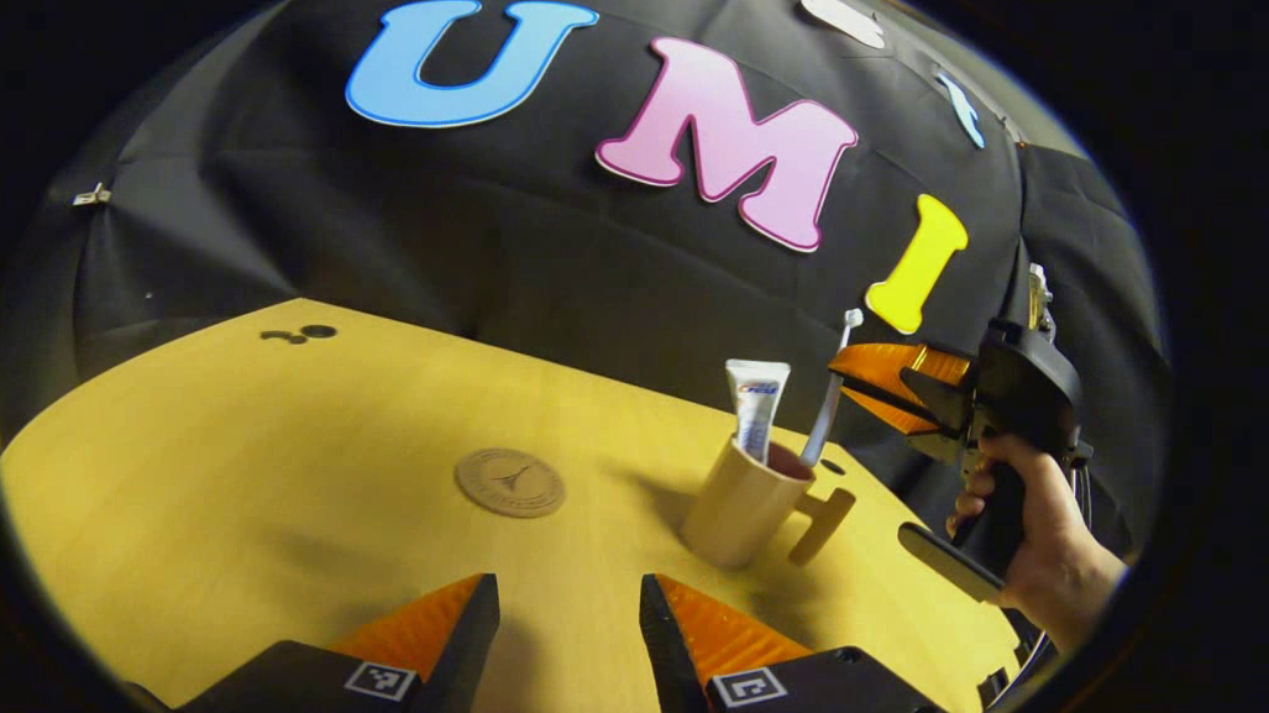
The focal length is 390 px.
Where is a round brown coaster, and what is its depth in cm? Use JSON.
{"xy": [509, 482], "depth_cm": 30.9}
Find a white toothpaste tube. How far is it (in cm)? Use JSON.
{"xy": [755, 402], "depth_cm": 27.9}
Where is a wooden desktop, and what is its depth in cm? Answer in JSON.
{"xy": [258, 496], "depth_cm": 18.9}
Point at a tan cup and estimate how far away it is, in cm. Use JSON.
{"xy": [738, 518], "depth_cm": 25.9}
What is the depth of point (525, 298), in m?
0.554
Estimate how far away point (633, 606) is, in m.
0.221
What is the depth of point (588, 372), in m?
0.635
